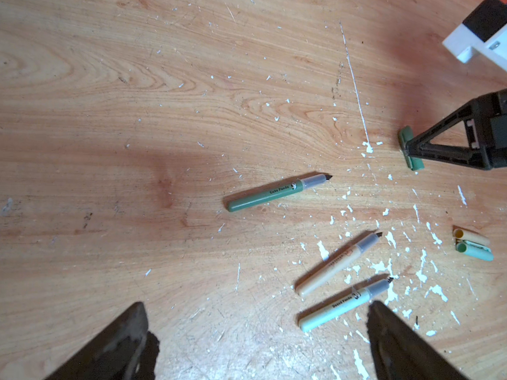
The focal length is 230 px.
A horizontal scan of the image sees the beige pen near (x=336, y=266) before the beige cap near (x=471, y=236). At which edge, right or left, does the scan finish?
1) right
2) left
1) right
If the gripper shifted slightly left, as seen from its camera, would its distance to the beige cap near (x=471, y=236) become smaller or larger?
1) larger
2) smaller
1) larger
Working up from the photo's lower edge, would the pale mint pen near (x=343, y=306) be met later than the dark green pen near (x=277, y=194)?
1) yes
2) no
2) no
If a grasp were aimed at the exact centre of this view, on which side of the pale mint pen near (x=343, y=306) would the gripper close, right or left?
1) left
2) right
1) left
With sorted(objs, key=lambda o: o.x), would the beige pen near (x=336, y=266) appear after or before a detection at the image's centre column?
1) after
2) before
1) after
